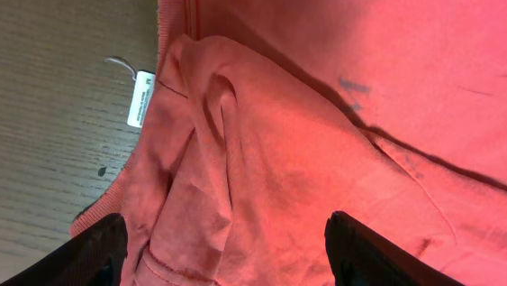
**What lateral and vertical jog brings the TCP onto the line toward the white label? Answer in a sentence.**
Lining up the fingers on the white label means moving them 46 mm left and 23 mm up.

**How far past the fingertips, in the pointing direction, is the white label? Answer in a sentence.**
Projected onto the approach axis, the distance from the fingertips to the white label comes to 89 mm.

